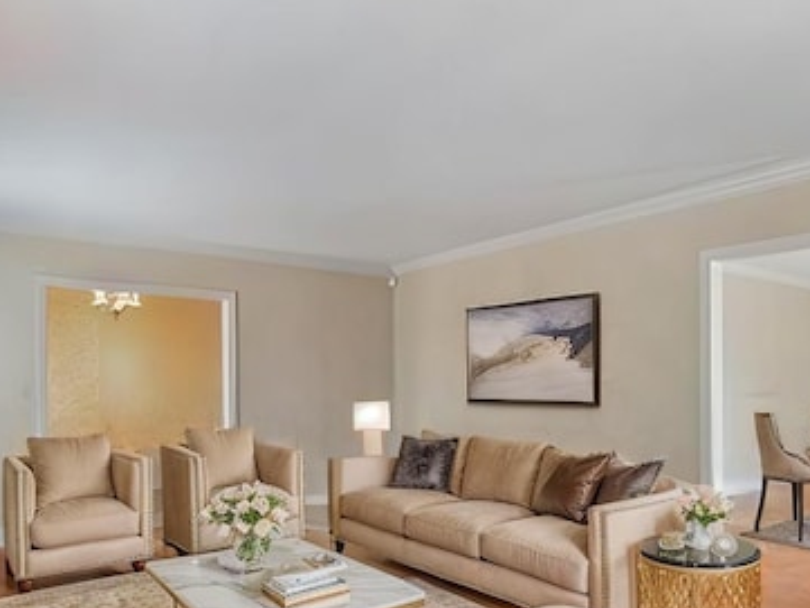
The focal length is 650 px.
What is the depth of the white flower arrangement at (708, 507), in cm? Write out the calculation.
Endpoints: (678, 505), (732, 505)
True size ~ 23.2 cm
Size in pixels = 732 - 678 = 54 px
Depth = focal length * true size / size in pixels = 650 * 23.2 / 54 = 279.3 cm
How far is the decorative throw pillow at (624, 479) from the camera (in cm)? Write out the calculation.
Endpoints: (593, 503), (664, 461)
True size ~ 43.2 cm
Size in pixels = sqrt((664 - 593)**2 + (503 - 461)**2) = 82 px
Depth = focal length * true size / size in pixels = 650 * 43.2 / 82 = 342.4 cm
